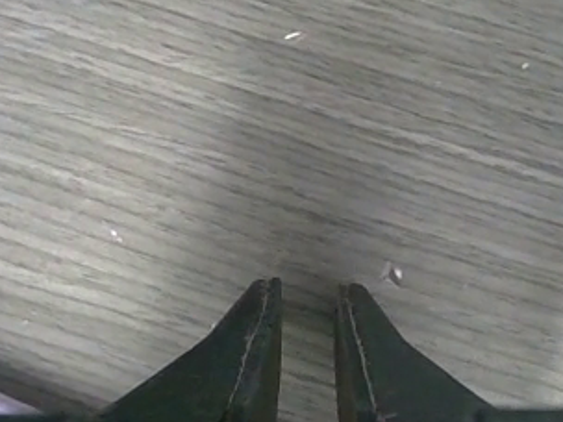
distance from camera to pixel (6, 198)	16.2 cm.
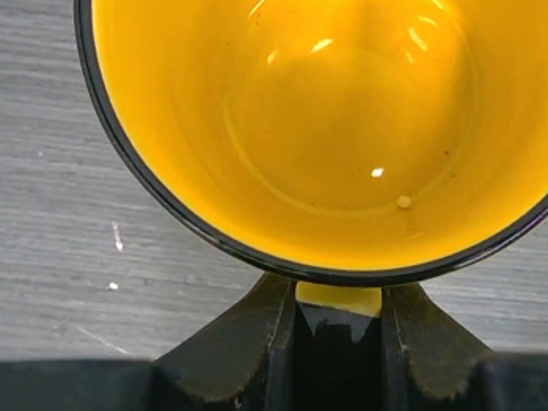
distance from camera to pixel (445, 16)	13.8 cm.
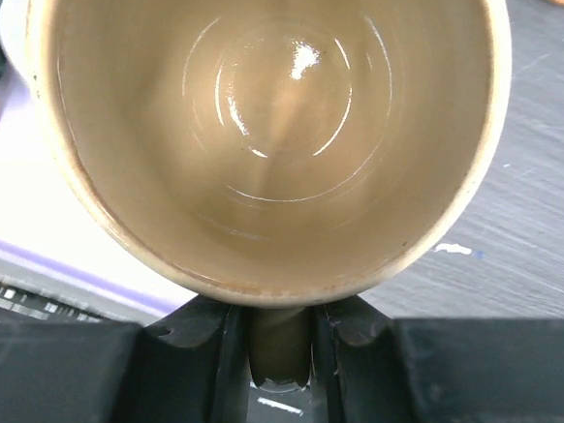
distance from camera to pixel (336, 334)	7.1 cm.
